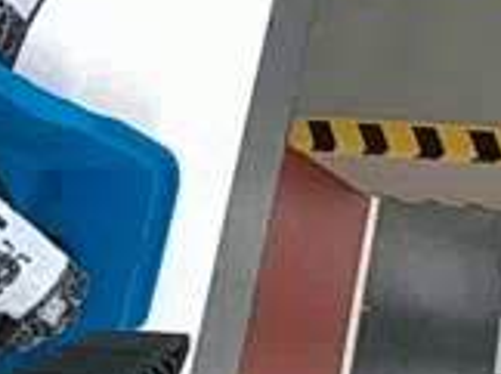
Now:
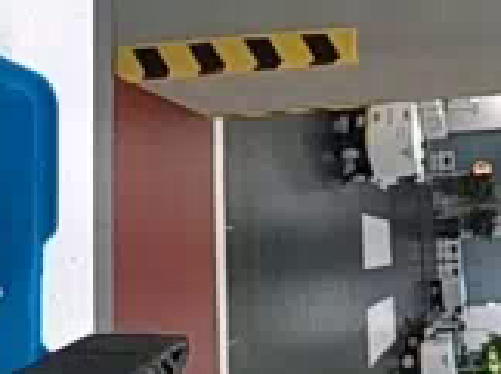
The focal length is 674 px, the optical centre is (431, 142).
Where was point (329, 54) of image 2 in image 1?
[493, 152]
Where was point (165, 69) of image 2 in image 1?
[333, 143]
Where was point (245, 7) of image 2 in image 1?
[419, 91]
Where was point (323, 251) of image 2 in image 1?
[454, 348]
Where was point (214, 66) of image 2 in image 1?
[379, 147]
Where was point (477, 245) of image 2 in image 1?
out of view
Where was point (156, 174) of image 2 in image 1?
[305, 243]
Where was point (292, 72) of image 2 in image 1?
[453, 165]
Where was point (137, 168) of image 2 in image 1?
[289, 234]
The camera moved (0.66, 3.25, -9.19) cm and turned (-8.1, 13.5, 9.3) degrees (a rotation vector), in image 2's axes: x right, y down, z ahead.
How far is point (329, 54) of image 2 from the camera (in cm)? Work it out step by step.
Same point in image 1: (493, 152)
Lens distortion: small
Without the rotation = (493, 152) rotated by (8.1, -13.5, -9.3) degrees = (327, 59)
Parallax in y = 59 - 54 = 5 px, too small to triangulate
Depth by eye ≈ 214.4 cm
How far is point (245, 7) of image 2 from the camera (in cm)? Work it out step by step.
Same point in image 1: (419, 91)
Lens distortion: small
Without the rotation = (419, 91) rotated by (8.1, -13.5, -9.3) degrees = (238, 6)
Parallax in x = 238 - 245 = -7 px, too small to triangulate
Depth by eye ≈ 216.1 cm
